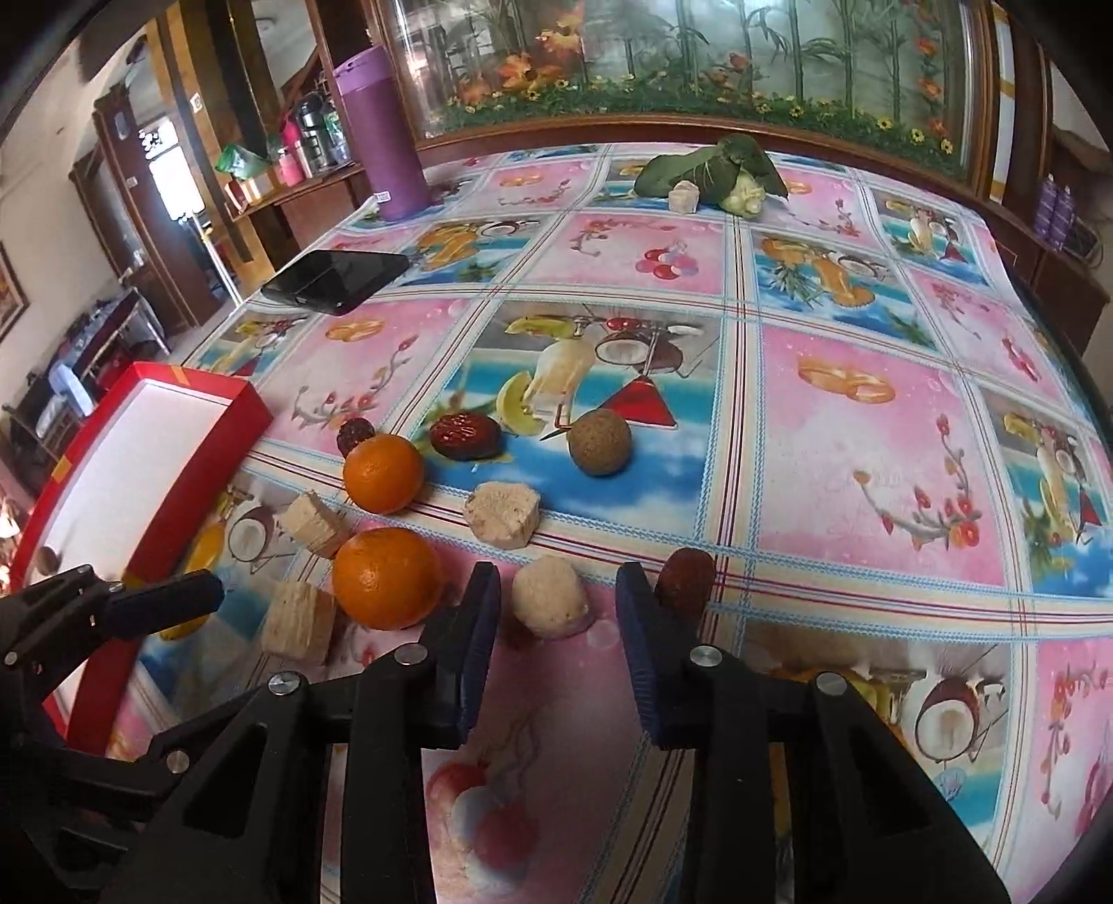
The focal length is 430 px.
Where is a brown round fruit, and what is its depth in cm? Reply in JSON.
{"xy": [465, 434], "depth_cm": 15.8}
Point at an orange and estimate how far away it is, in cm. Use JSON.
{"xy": [388, 578], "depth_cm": 10.9}
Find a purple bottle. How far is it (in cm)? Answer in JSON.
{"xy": [384, 149], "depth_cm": 34.1}
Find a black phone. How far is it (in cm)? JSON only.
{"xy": [322, 280], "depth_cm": 29.8}
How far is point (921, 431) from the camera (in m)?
0.141
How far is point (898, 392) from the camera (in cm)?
15.6
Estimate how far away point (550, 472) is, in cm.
15.8
